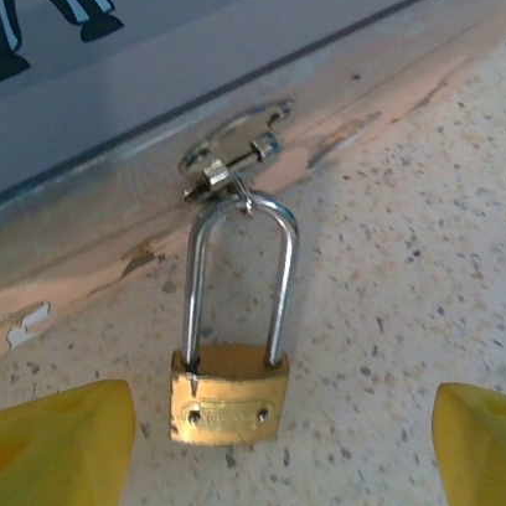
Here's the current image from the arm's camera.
To hold on to the pink tin at [65, 71] for as long as possible while panning, which way should the camera go, left or right? left
Which way should the pink tin at [65, 71] be pushed to move it toward the nearest side edge of the photo, left or right? left
